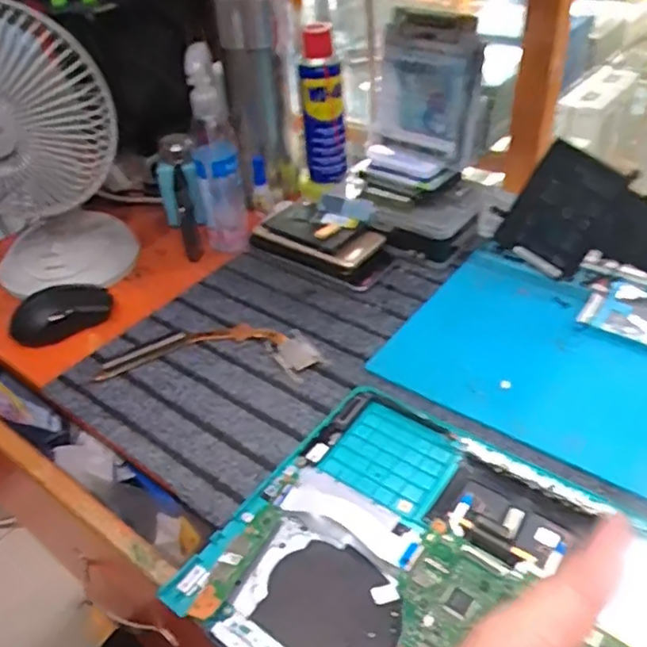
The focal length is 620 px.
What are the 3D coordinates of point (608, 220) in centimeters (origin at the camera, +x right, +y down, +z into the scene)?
(27.8, -10.0, 60.0)

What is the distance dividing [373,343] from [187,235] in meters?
0.285

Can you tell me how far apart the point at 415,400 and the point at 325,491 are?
0.116 metres

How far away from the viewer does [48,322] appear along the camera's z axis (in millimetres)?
622

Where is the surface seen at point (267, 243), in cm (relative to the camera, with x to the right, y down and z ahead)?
(-6.3, -9.1, 70.0)

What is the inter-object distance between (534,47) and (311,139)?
10.44 inches

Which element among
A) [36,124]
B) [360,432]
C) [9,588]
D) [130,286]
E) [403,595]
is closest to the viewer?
[403,595]

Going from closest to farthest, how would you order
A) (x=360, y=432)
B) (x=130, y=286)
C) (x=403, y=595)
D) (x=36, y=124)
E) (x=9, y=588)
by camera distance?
1. (x=403, y=595)
2. (x=360, y=432)
3. (x=36, y=124)
4. (x=130, y=286)
5. (x=9, y=588)

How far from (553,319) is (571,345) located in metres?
0.035

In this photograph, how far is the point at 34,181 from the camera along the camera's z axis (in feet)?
2.262

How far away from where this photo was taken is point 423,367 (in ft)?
1.768

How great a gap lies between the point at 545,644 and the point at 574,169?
490 millimetres

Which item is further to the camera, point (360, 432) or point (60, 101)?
point (60, 101)

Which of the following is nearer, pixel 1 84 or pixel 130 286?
pixel 1 84

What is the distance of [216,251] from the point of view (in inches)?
29.43

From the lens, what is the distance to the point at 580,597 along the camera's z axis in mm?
214

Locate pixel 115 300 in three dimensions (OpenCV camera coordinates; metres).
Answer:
(-0.229, -0.025, 0.678)

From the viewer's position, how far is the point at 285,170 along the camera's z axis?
80.6 centimetres

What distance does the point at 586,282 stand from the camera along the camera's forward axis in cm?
63.4

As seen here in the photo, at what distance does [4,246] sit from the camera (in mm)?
831

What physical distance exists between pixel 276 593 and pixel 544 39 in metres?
0.538

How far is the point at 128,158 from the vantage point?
0.859 meters

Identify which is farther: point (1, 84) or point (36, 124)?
point (36, 124)
